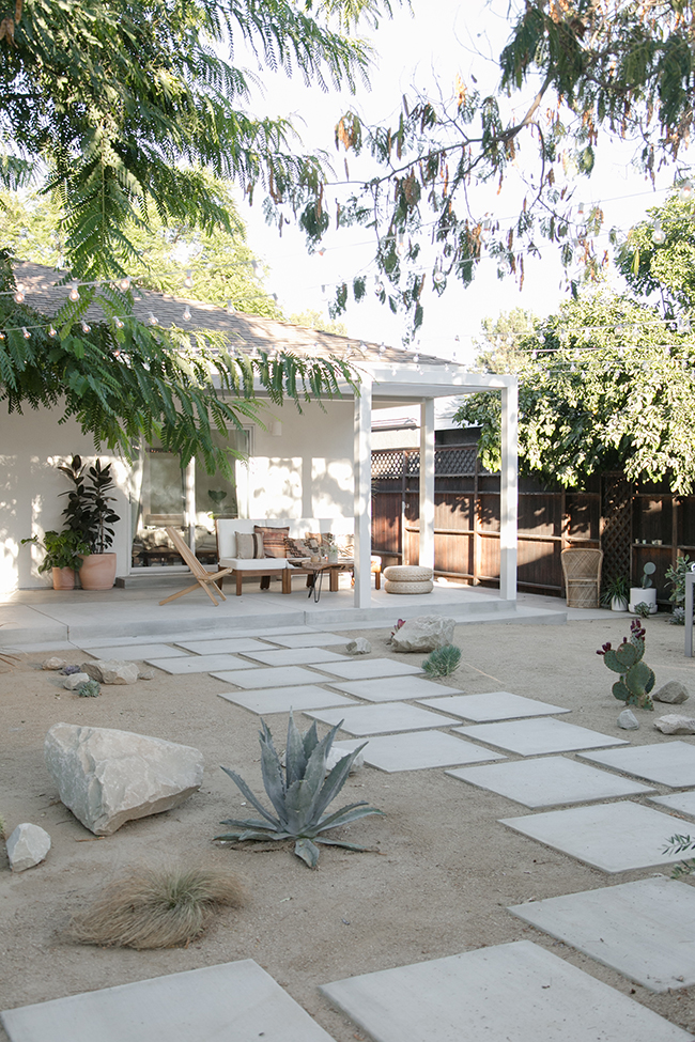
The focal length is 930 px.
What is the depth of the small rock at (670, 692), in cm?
675.8
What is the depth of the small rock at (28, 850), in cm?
367.0
